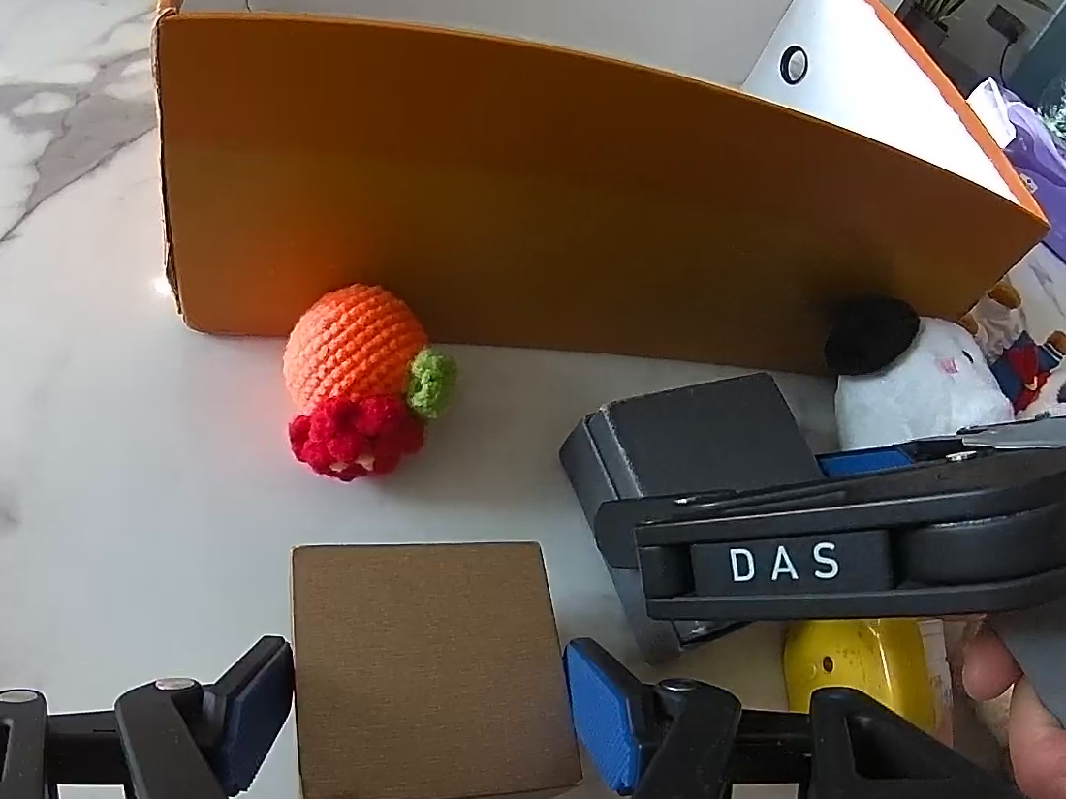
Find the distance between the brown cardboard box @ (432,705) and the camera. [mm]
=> 136 mm
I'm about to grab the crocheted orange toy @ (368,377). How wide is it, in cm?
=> 4.7 cm
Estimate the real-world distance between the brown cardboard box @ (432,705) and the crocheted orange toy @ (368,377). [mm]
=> 90 mm
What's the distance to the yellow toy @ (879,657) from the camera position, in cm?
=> 17.0 cm
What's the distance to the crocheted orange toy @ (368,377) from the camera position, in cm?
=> 18.8 cm
